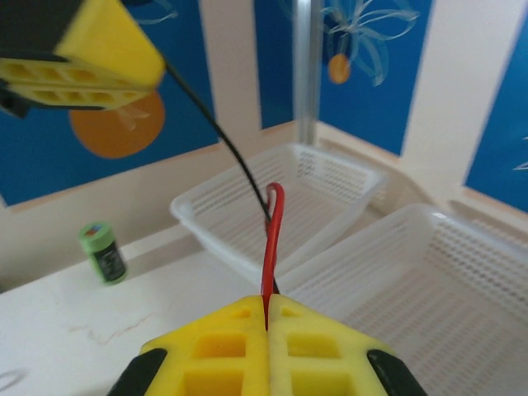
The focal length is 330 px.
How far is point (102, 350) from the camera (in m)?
0.47
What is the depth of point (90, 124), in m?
0.56
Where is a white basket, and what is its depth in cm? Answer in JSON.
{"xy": [422, 280], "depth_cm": 52.8}
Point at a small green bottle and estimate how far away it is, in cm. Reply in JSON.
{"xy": [96, 237], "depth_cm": 51.0}
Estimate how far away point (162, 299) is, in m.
0.53
